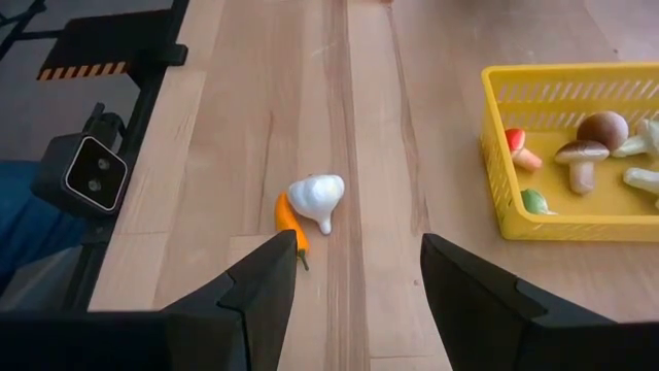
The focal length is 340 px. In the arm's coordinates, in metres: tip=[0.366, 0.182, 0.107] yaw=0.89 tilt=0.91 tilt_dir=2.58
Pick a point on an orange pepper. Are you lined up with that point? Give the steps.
Orange pepper: pixel (284, 216)
Going straight down, the gripper lands at: (376, 312)
Error right in the picture: about -0.057 m
Error up in the picture: about 0.061 m
Picture right, in the arm's axes = (cos(yaw), sin(yaw)) = (cos(0.89), sin(0.89)) = (0.629, 0.777)
Picture up, in the arm's axes = (-sin(yaw), cos(yaw)) = (-0.777, 0.629)
Move = error right * picture right + error up * picture up = -0.057 * (0.629, 0.777) + 0.061 * (-0.777, 0.629) = (-0.083, -0.006) m
Target = tip + move = (0.366, 0.182) + (-0.083, -0.006) = (0.283, 0.176) m
Distance to move = sqrt((-0.083)^2 + (-0.006)^2) = 0.083 m
Lined up (within 0.02 m)? 0.083 >= 0.02, so no
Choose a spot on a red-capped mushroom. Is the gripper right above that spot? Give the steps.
Red-capped mushroom: pixel (525, 159)
Going straight down, the gripper lands at: (376, 312)
Error right in the picture: about 0.110 m
Error up in the picture: about 0.097 m
Picture right, in the arm's axes = (cos(yaw), sin(yaw)) = (cos(0.89), sin(0.89)) = (0.629, 0.777)
Picture up, in the arm's axes = (-sin(yaw), cos(yaw)) = (-0.777, 0.629)
Move = error right * picture right + error up * picture up = 0.110 * (0.629, 0.777) + 0.097 * (-0.777, 0.629) = (-0.006, 0.146) m
Target = tip + move = (0.366, 0.182) + (-0.006, 0.146) = (0.360, 0.328) m
Distance to move = sqrt((-0.006)^2 + 0.146^2) = 0.146 m
Lined up (within 0.02 m)? 0.146 >= 0.02, so no
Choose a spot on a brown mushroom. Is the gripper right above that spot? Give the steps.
Brown mushroom: pixel (580, 154)
Going straight down, the gripper lands at: (376, 312)
Error right in the picture: about 0.145 m
Error up in the picture: about 0.096 m
Picture right, in the arm's axes = (cos(yaw), sin(yaw)) = (cos(0.89), sin(0.89)) = (0.629, 0.777)
Picture up, in the arm's axes = (-sin(yaw), cos(yaw)) = (-0.777, 0.629)
Move = error right * picture right + error up * picture up = 0.145 * (0.629, 0.777) + 0.096 * (-0.777, 0.629) = (0.017, 0.173) m
Target = tip + move = (0.366, 0.182) + (0.017, 0.173) = (0.383, 0.355) m
Distance to move = sqrt(0.017^2 + 0.173^2) = 0.174 m
Lined up (within 0.02 m)? 0.174 >= 0.02, so no
